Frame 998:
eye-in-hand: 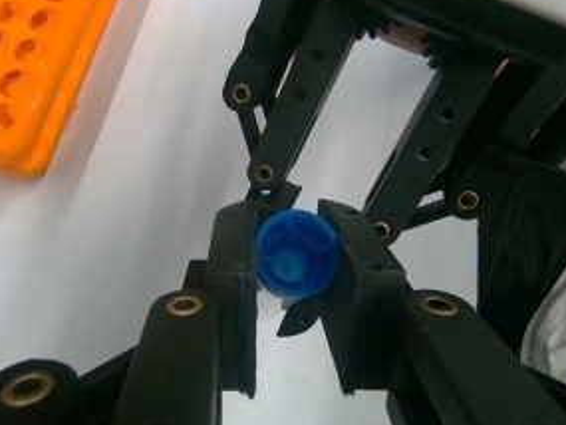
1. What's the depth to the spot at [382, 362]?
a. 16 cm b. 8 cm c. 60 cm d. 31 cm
b
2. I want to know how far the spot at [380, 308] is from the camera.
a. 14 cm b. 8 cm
b
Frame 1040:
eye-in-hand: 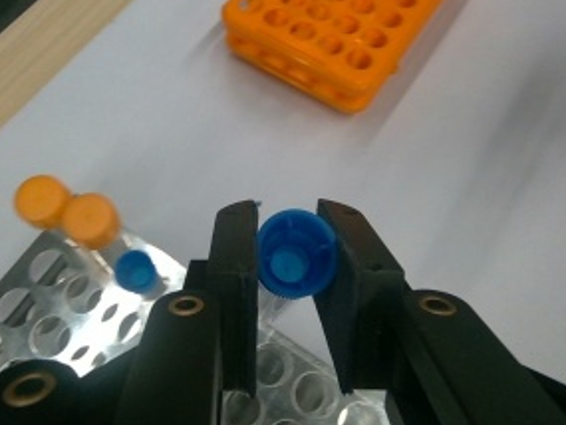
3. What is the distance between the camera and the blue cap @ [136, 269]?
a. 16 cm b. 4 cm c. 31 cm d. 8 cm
a
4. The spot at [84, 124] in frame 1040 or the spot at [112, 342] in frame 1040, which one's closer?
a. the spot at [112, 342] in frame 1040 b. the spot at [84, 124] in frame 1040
a
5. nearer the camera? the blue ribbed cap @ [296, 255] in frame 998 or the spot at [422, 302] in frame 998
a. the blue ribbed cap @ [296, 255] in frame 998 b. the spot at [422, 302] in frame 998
b
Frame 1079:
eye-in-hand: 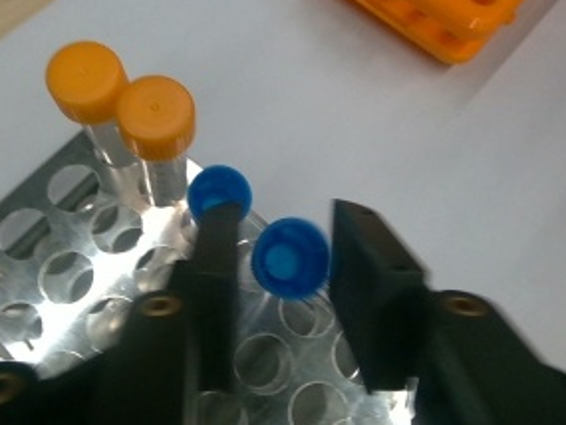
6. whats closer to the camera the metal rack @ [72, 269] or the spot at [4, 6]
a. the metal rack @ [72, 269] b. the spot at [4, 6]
a
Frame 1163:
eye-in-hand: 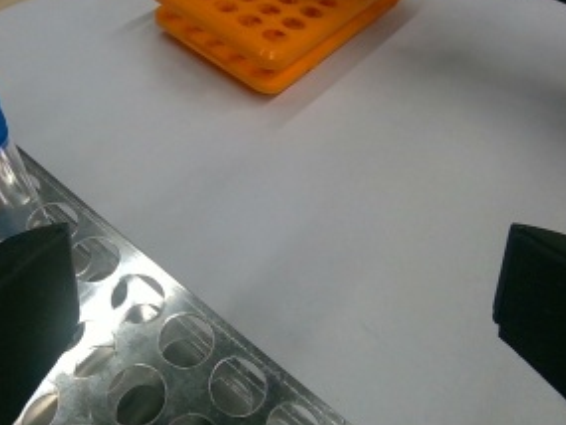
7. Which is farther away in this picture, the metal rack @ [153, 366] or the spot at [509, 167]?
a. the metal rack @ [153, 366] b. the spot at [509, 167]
b
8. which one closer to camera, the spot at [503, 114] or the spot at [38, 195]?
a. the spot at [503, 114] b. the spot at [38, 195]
b
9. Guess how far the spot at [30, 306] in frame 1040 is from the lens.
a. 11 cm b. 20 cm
b
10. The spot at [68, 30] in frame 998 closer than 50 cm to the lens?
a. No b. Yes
b
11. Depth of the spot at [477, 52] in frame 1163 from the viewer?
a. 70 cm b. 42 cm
b
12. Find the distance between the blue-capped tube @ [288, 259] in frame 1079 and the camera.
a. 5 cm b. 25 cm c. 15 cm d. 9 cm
d
